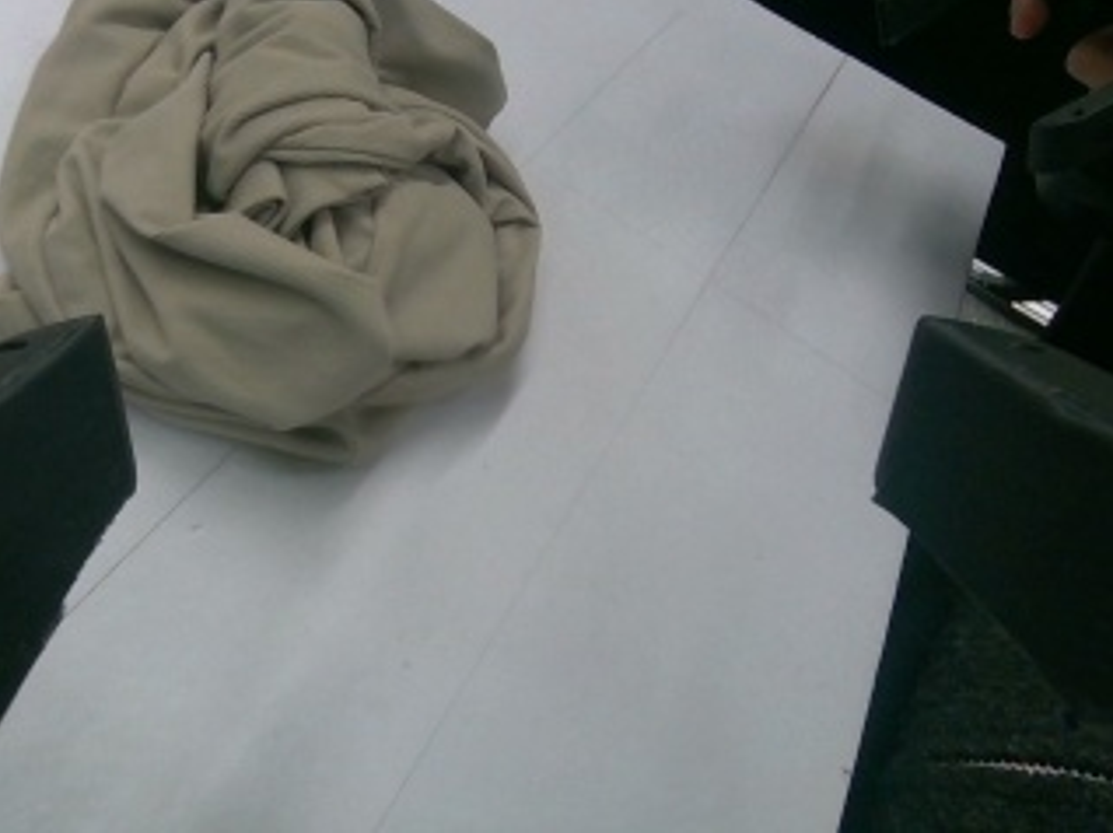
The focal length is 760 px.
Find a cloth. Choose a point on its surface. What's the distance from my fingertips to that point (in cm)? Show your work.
Where the fingertips would meet: at (492, 380), depth ≈ 10.8 cm
Cloth: at (278, 218), depth ≈ 20.0 cm
Ahead = object depth - fingertip depth = 20.0 - 10.8 = 9.2 cm
Right of the fingertips ≈ -5.2 cm
Down from the fingertips ≈ -4.7 cm
Distance = sqrt(ahead^2 + right^2 + down^2) = sqrt(9.2^2 + (-5.2)^2 + (-4.7)^2) = 11.6 cm
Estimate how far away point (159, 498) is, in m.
0.21
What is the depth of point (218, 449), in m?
0.22
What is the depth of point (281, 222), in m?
0.20
